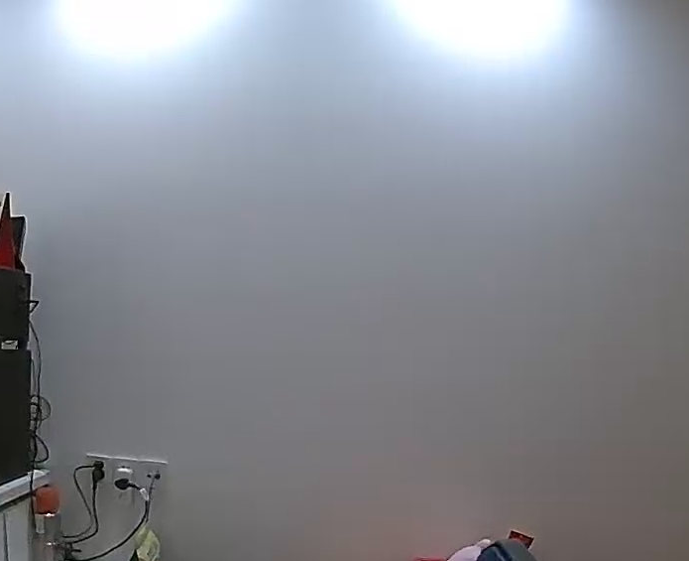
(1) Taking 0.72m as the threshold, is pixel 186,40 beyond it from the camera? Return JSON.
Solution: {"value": true}
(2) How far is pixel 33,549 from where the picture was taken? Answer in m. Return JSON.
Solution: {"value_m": 1.40}
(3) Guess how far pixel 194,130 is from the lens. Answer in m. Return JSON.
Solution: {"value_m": 1.72}
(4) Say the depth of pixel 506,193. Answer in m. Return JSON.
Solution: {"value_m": 1.73}
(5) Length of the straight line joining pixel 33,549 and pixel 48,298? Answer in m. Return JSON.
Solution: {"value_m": 0.74}
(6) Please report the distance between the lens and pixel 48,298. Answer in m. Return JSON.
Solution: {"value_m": 1.65}
